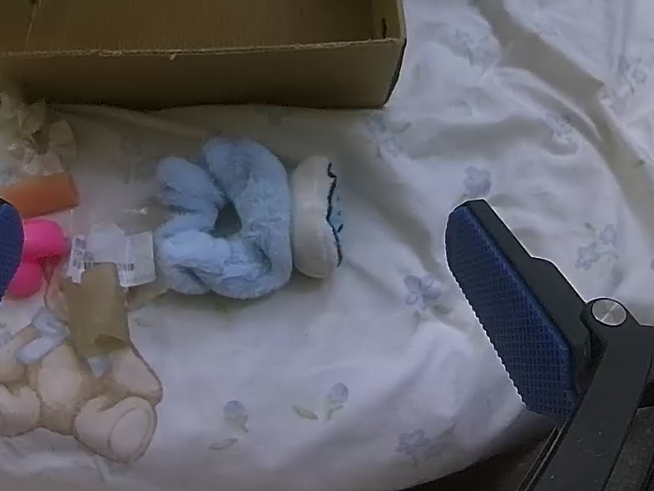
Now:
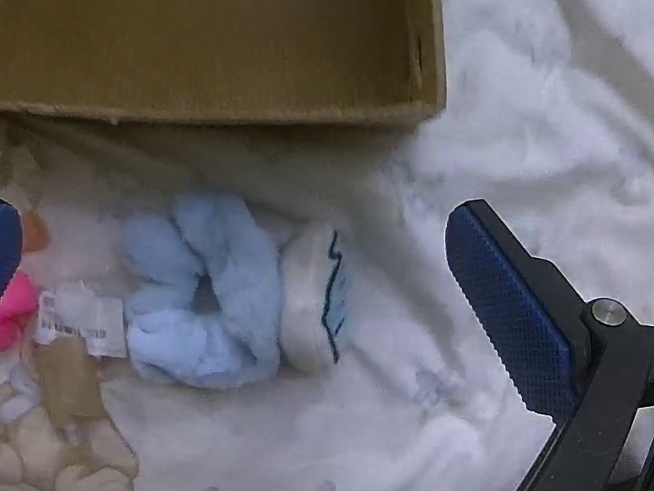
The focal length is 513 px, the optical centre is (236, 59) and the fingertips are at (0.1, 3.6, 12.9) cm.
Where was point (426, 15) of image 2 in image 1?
[390, 4]
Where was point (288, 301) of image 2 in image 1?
[298, 206]
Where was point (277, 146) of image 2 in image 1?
[278, 109]
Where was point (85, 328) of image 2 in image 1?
[115, 261]
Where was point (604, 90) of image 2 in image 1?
[529, 76]
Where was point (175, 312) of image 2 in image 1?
[201, 233]
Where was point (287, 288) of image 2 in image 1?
[297, 197]
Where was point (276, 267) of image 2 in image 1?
[287, 183]
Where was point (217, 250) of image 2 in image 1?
[238, 175]
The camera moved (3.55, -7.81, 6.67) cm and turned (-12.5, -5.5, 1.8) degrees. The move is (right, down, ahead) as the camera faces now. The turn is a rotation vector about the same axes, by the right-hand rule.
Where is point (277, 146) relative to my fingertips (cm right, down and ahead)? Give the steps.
In image 1: (278, 109)
Lens distortion: small
Without the rotation = (278, 109) rotated by (12.5, 5.5, -1.8) degrees = (328, -6)
Parallax in y = -6 − 146 = -152 px
Pixels from centre = -6 − 59 = -65 px
Depth = (focal length × move down − pixels from centre × move ahead) / parallax = (513 × (-7.81) − (-65) × 6.67) / (-152) = (-4006.53 − (-433.55)) / (-152) = -3572.98 / (-152) = 23.5 cm
Right of the camera = (x − centre x) × depth / focal length = (277 − 236) × 23.5 / 513 = 1.9 cm
Down from the camera = (y − centre y) × depth / focal length = (146 − 59) × 23.5 / 513 = 4.0 cm
Offset = (right, down, depth) − fingertips = (1.9, 4.0, 23.5) − (0.1, 3.6, 12.9) = (1.8, 0.4, 10.6) cm
If I closed now, would that point be between the fingertips? no
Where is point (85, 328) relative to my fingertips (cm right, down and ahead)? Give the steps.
In image 1: (115, 261)
Lens distortion: too large to triangulate
Depth by eye ≈ 21.6 cm
Right of the camera ≈ -7.3 cm
Down from the camera ≈ 13.0 cm
Offset = (right, down, depth) − fingertips = (-7.3, 13.0, 21.6) − (0.1, 3.6, 12.9) = (-7.4, 9.4, 8.7) cm
If I closed now, would that point be between the fingertips? no
